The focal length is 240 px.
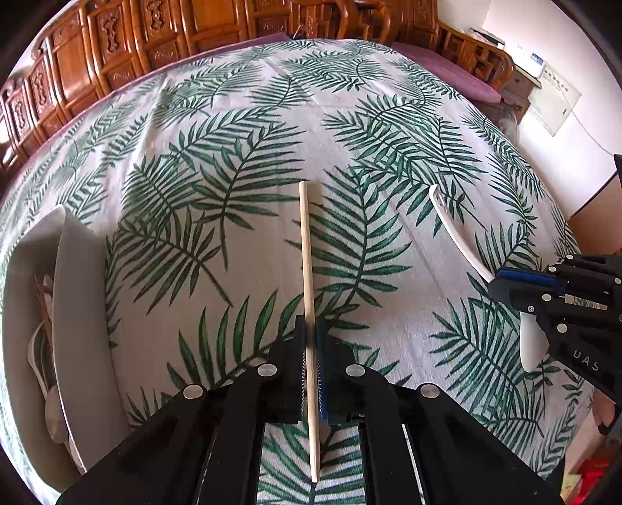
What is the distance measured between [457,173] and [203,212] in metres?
0.228

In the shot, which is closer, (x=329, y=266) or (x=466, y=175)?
(x=329, y=266)

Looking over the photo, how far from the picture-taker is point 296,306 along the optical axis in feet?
0.444

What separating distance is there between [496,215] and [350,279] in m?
0.164

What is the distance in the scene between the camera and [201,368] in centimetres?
11.8

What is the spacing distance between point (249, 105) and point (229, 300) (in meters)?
0.215

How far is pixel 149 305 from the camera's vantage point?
13.0cm

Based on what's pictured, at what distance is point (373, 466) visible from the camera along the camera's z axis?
4.1 centimetres

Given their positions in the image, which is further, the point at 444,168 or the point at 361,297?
the point at 444,168

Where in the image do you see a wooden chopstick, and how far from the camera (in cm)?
(307, 264), 14.4 cm

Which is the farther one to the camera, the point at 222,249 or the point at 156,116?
the point at 156,116

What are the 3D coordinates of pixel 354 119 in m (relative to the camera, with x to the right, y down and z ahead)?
(0.045, -0.148, 0.210)

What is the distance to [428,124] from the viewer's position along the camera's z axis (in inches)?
8.59

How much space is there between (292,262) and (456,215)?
0.139 m

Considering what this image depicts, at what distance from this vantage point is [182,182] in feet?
0.560

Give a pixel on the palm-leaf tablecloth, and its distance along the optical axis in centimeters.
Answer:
(233, 136), 19.4 centimeters

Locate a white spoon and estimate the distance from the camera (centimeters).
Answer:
(455, 233), 15.8 centimeters

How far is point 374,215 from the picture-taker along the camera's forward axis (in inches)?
6.39

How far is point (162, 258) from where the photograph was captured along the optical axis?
0.144 m

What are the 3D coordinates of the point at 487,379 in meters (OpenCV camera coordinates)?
(0.121, 0.079, 0.117)
